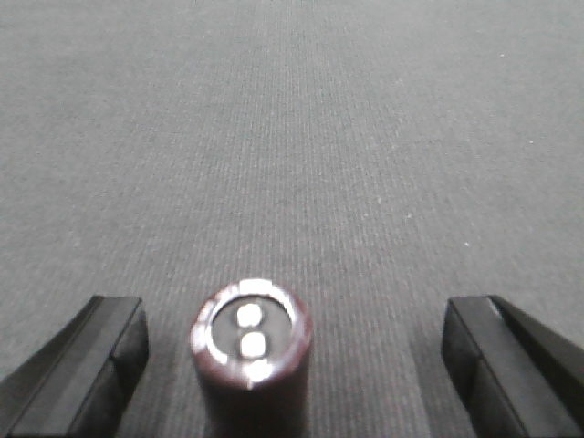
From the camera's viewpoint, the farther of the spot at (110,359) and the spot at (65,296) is the spot at (65,296).
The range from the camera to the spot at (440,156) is twenty-three centimetres.
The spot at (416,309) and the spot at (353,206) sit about six centimetres from each other.
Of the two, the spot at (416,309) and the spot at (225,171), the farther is the spot at (225,171).
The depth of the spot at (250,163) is twenty-two centimetres.
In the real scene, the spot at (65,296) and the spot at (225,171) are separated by nine centimetres, point to point.
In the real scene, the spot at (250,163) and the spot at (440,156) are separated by nine centimetres, point to point.
